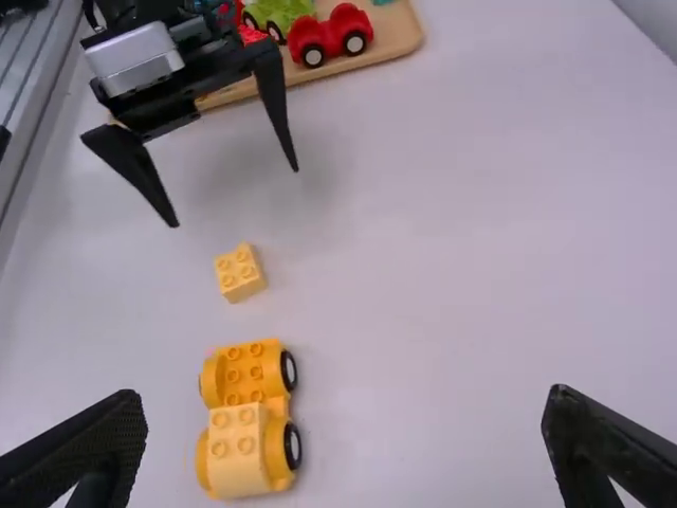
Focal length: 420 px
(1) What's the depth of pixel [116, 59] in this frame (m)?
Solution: 0.203 meters
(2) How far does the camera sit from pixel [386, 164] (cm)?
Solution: 37.7 centimeters
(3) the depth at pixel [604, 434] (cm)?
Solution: 7.3 centimeters
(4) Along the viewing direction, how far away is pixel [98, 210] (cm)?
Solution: 42.3 centimeters
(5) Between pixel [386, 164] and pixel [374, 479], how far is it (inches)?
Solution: 10.0 inches
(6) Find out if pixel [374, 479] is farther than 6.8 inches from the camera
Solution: yes
